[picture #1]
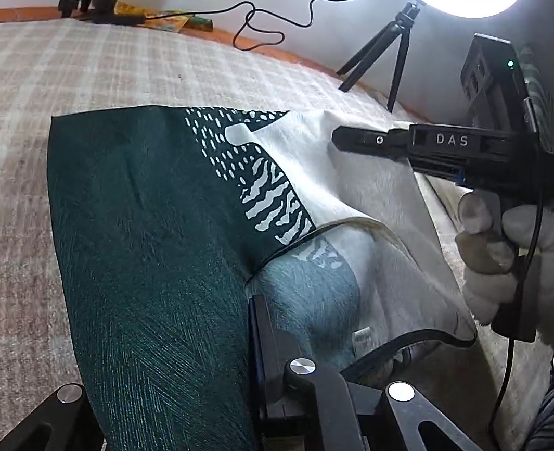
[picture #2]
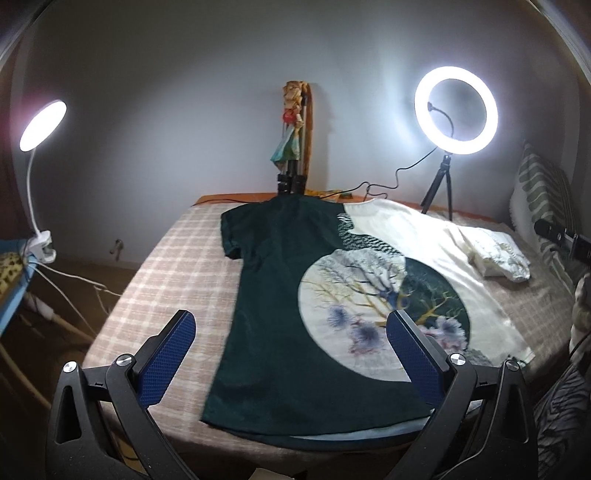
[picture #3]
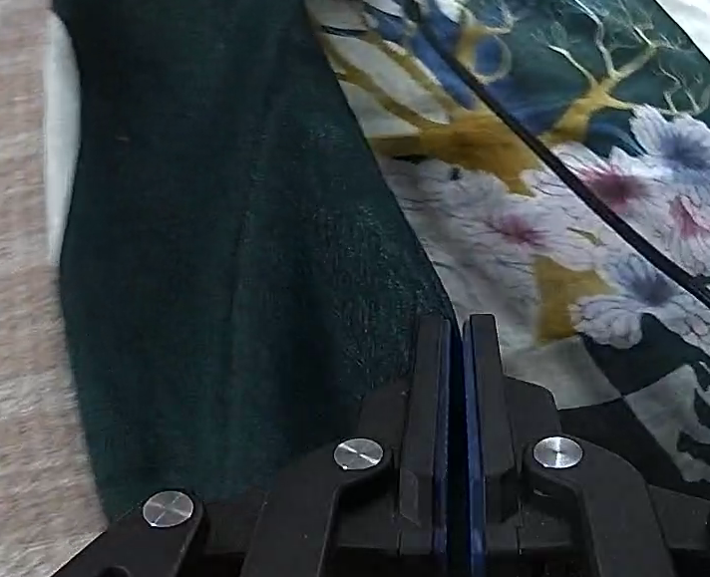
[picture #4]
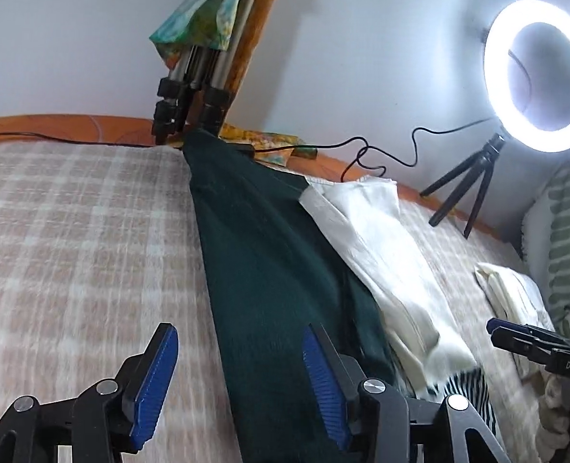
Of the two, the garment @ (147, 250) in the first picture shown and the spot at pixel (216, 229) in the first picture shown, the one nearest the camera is the garment @ (147, 250) in the first picture shown.
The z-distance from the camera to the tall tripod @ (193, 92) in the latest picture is 0.27 m.
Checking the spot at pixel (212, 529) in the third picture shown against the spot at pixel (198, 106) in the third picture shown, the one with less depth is the spot at pixel (212, 529) in the third picture shown.
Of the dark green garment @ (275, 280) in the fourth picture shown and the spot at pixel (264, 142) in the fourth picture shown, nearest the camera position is the dark green garment @ (275, 280) in the fourth picture shown.
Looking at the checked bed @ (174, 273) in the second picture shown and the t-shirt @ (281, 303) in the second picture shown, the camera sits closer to the t-shirt.
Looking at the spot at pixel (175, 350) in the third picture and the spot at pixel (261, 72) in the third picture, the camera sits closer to the spot at pixel (175, 350) in the third picture.
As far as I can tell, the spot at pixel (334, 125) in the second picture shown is 0.50 m from the camera.
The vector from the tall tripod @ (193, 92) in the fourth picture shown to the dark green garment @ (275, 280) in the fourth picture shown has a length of 0.21 m.
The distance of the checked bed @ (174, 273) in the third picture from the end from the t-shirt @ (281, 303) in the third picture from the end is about 0.19 m.
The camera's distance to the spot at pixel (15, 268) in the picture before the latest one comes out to 0.14 m.
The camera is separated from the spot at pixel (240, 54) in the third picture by 0.17 m.
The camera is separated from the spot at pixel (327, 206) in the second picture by 0.53 m.
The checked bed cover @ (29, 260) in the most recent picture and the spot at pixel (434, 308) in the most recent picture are 0.33 m apart.
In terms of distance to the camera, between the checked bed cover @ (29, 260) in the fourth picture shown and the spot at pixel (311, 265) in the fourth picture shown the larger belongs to the spot at pixel (311, 265) in the fourth picture shown.
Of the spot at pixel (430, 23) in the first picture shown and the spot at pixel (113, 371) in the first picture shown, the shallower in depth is the spot at pixel (113, 371) in the first picture shown.
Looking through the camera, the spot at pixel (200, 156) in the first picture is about 0.15 m away.
